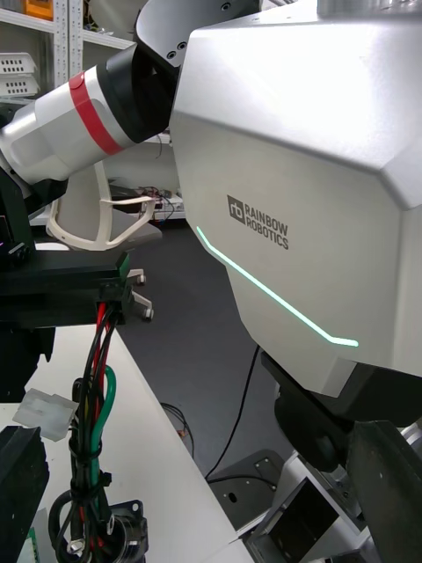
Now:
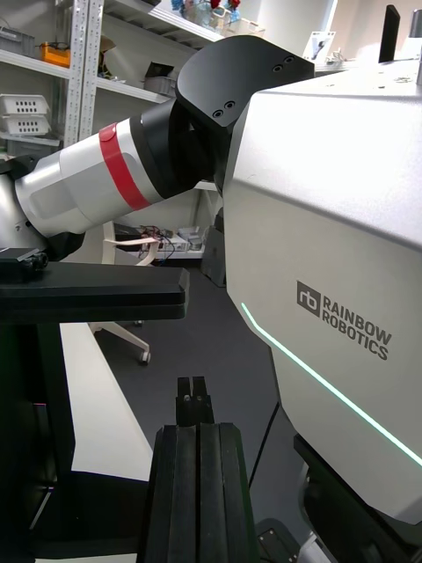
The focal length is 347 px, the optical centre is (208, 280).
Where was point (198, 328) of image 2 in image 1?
[200, 286]
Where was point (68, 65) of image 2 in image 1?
[51, 18]
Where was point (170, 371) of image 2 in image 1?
[173, 327]
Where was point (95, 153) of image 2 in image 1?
[66, 101]
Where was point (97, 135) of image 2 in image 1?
[67, 84]
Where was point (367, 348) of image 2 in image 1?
[276, 243]
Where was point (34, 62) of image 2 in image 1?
[16, 15]
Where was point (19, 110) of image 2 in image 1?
[6, 70]
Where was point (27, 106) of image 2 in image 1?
[13, 64]
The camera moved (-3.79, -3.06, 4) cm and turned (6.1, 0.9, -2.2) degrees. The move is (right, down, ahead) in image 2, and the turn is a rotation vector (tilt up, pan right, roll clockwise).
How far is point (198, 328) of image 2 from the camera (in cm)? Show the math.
Match in image 1: (200, 286)
Lens distortion: small
Corrected for the turn = (200, 286) rotated by (-6.1, -0.9, 2.2) degrees = (194, 323)
Disparity in y = 323 - 328 = -5 px, too small to triangulate
Depth by eye ≈ 257.8 cm
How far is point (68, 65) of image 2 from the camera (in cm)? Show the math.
Match in image 1: (51, 18)
Lens distortion: small
Corrected for the turn = (51, 18) rotated by (-6.1, -0.9, 2.2) degrees = (65, 65)
Disparity in x = 65 - 68 = -3 px, too small to triangulate
Depth by eye ≈ 231.8 cm
